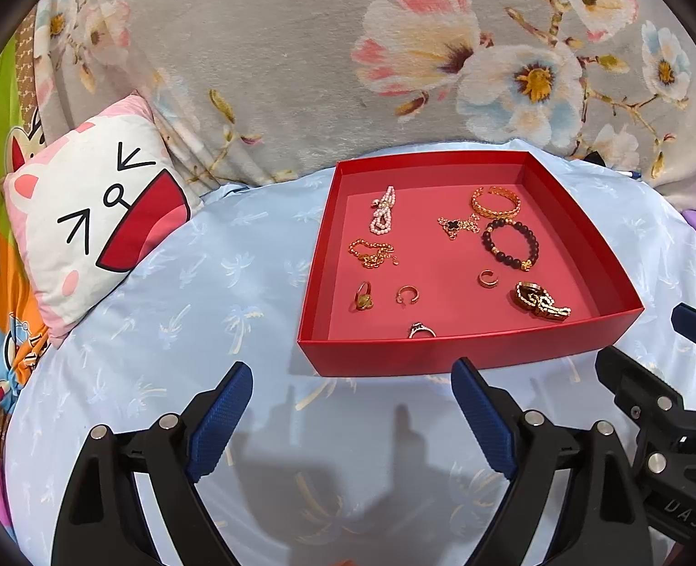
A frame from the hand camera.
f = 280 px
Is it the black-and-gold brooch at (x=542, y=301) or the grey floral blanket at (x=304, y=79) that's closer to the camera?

The black-and-gold brooch

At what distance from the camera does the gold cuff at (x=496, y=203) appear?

28cm

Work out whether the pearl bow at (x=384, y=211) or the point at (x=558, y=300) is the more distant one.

The pearl bow at (x=384, y=211)

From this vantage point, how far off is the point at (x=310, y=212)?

34cm

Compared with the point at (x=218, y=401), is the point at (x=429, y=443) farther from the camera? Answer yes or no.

Yes

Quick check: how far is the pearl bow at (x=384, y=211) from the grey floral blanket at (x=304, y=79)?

24cm

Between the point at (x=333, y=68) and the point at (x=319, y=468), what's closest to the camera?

The point at (x=319, y=468)

